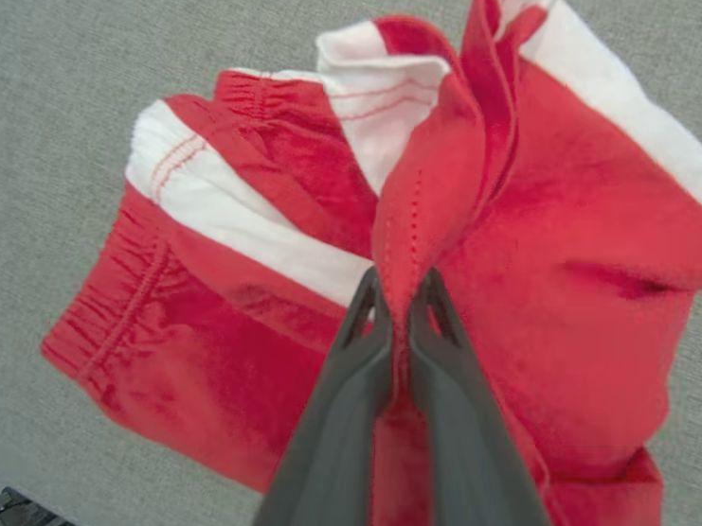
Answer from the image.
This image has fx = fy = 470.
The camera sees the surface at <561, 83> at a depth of 0.123 m.
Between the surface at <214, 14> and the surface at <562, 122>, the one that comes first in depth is the surface at <562, 122>.
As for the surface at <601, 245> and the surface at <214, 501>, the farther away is the surface at <214, 501>.
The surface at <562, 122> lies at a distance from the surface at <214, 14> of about 0.154 m.
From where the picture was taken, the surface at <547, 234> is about 0.142 m away.
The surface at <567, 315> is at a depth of 0.146 m.
